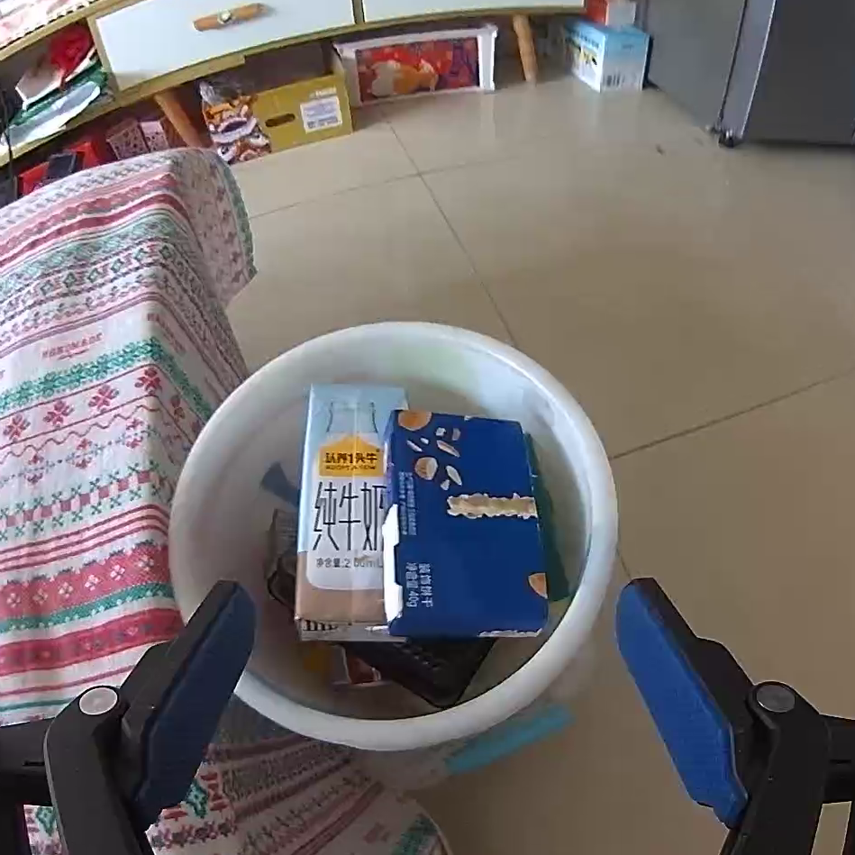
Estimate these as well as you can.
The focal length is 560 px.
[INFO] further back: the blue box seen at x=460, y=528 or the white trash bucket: white trash bucket
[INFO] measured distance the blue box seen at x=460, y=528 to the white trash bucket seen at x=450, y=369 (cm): 9
